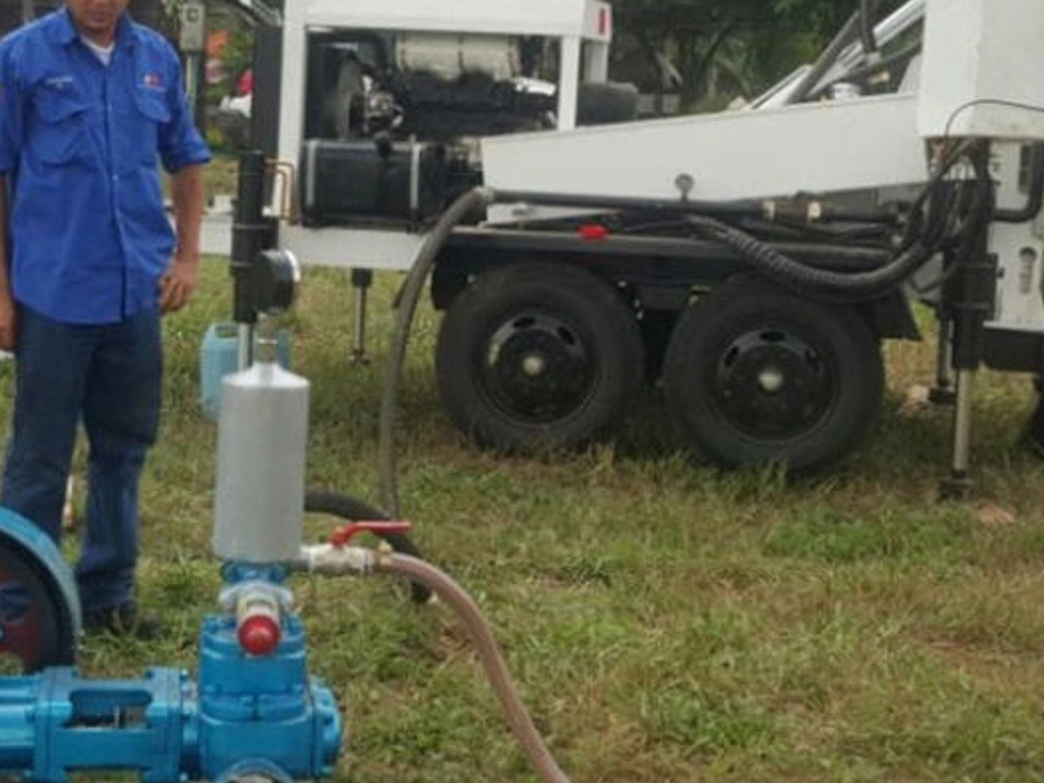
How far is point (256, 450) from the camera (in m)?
3.014
